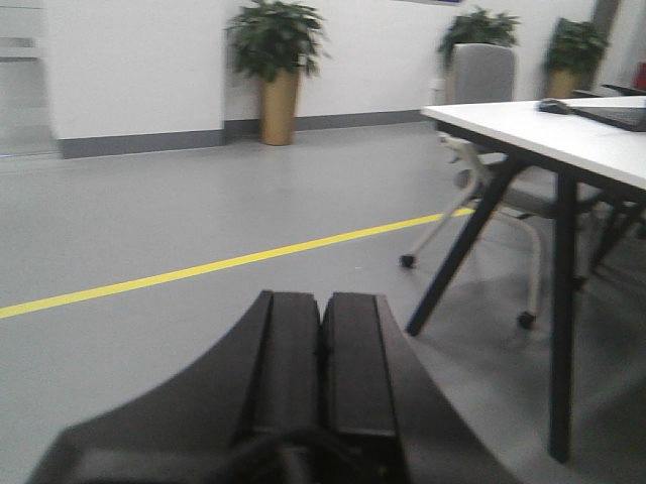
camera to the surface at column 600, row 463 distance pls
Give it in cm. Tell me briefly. It's roughly 124 cm from the lens.
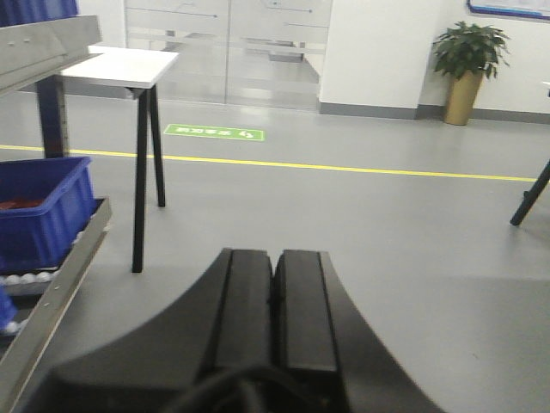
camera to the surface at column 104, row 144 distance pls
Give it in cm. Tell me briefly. It's roughly 284 cm from the lens.
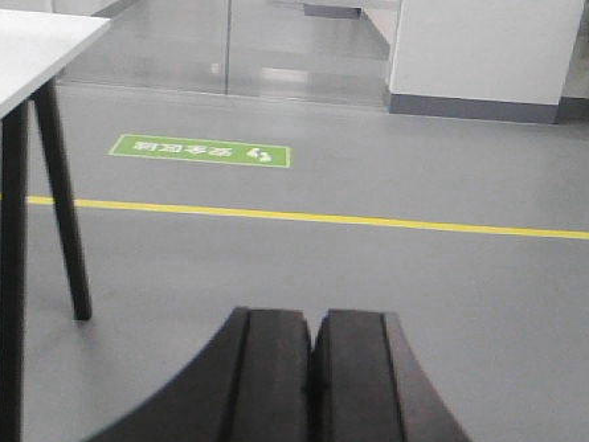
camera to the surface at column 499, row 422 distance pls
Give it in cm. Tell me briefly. It's roughly 143 cm from the lens.
